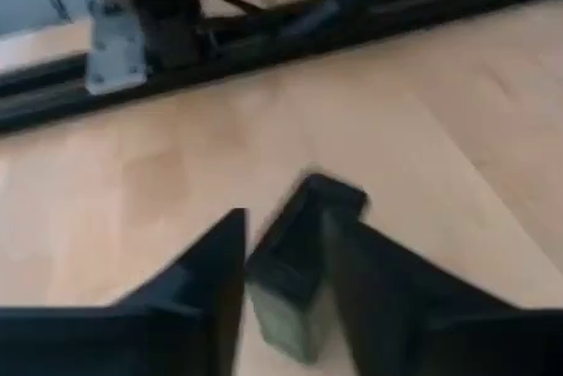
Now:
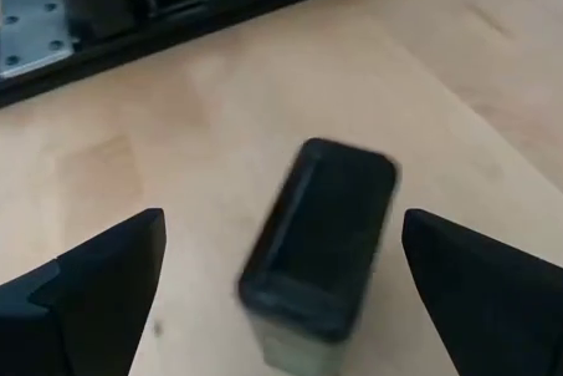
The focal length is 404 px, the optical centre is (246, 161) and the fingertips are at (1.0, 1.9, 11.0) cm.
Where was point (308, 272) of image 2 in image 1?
[293, 261]
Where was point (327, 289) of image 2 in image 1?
[300, 272]
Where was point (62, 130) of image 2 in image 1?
[131, 139]
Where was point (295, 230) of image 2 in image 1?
[289, 232]
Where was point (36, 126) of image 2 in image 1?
[111, 134]
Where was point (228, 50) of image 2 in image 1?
[270, 88]
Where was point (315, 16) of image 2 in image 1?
[348, 66]
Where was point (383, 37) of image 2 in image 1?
[404, 91]
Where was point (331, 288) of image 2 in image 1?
[302, 270]
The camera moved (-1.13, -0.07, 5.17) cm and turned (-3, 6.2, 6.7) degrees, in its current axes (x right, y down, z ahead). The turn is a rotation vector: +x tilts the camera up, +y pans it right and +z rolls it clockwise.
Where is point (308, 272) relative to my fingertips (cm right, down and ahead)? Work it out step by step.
In image 1: (293, 261)
Lens distortion: small
With the camera's turn undone = (293, 261) rotated by (3, -6.2, -6.7) degrees = (259, 235)
Shift in x = 259 − 308 = -49 px
Pixels from centre = 259 − 246 = 13 px
Depth = (focal length × move right − pixels from centre × move ahead) ÷ shift = (404 × (-1.13) − 13 × 5.17) ÷ (-49) = (-456.52 − 67.21) ÷ (-49) = -523.73 ÷ (-49) = 10.7 cm
Right of the camera = (x − centre x) × depth ÷ focal length = (308 − 246) × 10.7 ÷ 404 = 1.6 cm
Down from the camera = (y − centre y) × depth ÷ focal length = (272 − 161) × 10.7 ÷ 404 = 2.9 cm
Offset = (right, down, depth) − fingertips = (1.6, 2.9, 10.7) − (1.0, 1.9, 11.0) = (0.6, 1.0, -0.3) cm
Between the fingers? yes
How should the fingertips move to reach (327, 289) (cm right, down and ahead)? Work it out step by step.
In image 1: (300, 272)
Lens distortion: small
With the camera's turn undone = (300, 272) rotated by (3, -6.2, -6.7) degrees = (267, 244)
Shift in x = 267 − 327 = -60 px
Pixels from centre = 267 − 246 = 21 px
Depth = (focal length × move right − pixels from centre × move ahead) ÷ shift = (404 × (-1.13) − 21 × 5.17) ÷ (-60) = (-456.52 − 108.57) ÷ (-60) = -565.09 ÷ (-60) = 9.4 cm
Right of the camera = (x − centre x) × depth ÷ focal length = (327 − 246) × 9.4 ÷ 404 = 1.9 cm
Down from the camera = (y − centre y) × depth ÷ focal length = (289 − 161) × 9.4 ÷ 404 = 3.0 cm
Offset = (right, down, depth) − fingertips = (1.9, 3.0, 9.4) − (1.0, 1.9, 11.0) = (0.9, 1.1, -1.6) cm
Between the fingers? yes
